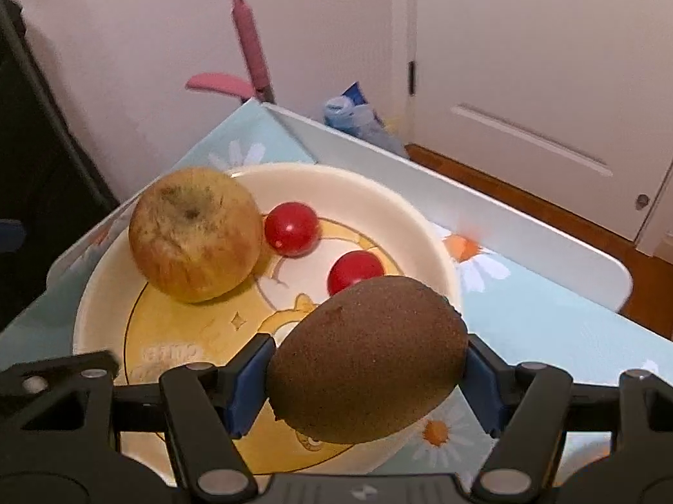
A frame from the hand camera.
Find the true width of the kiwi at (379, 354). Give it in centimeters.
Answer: 5.4 cm
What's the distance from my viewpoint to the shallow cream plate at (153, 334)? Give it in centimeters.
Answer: 24.9 cm
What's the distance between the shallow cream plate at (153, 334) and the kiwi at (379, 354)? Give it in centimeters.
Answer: 18.2 cm
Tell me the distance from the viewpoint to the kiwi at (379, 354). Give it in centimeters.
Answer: 11.7 cm
